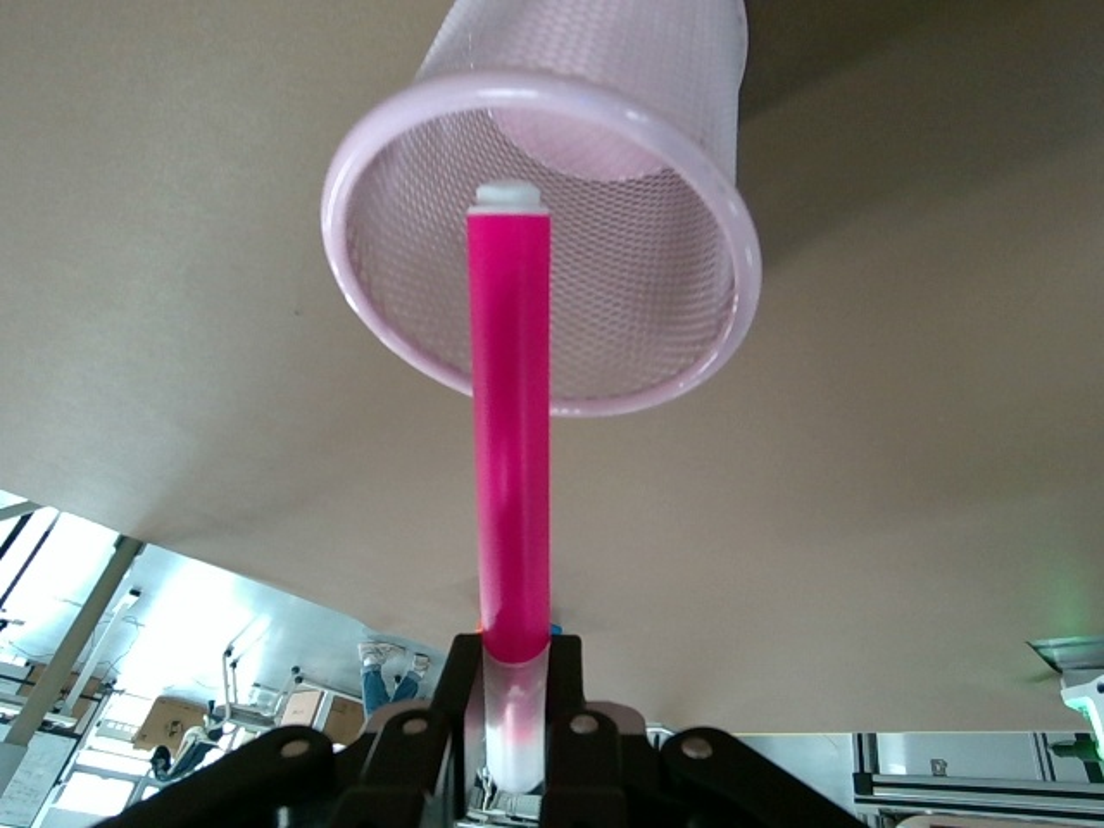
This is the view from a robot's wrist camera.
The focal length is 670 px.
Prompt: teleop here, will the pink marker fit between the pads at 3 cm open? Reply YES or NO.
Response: YES.

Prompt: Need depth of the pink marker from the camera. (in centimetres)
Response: ~10.7 cm.

